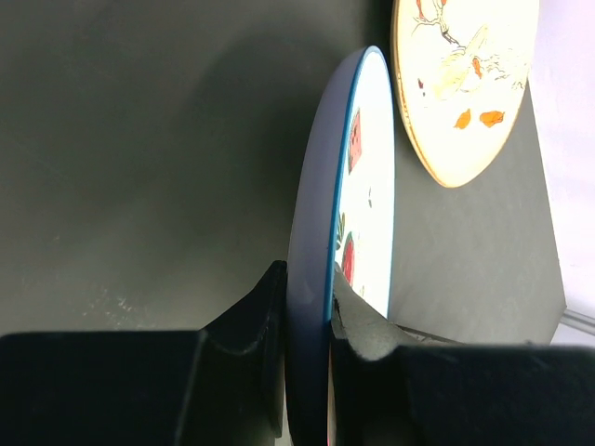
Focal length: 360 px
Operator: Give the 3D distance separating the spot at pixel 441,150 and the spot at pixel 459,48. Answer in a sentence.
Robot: My estimate is 7.8 cm.
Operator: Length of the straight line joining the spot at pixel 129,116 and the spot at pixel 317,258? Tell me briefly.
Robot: 10.8 cm or so.
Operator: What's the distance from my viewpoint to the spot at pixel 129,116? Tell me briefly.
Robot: Roughly 14.9 cm.
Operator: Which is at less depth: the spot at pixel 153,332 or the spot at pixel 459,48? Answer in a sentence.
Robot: The spot at pixel 153,332 is nearer.
